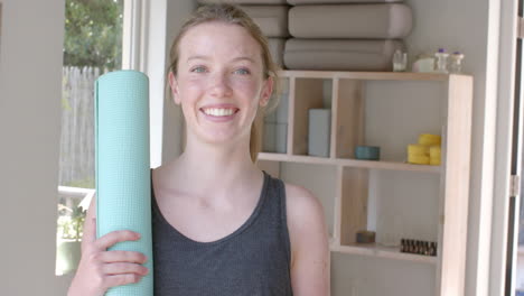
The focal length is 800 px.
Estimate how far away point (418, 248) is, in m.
4.500
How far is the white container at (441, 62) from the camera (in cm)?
446.1
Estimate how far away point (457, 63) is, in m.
4.477
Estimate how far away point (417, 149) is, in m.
4.465
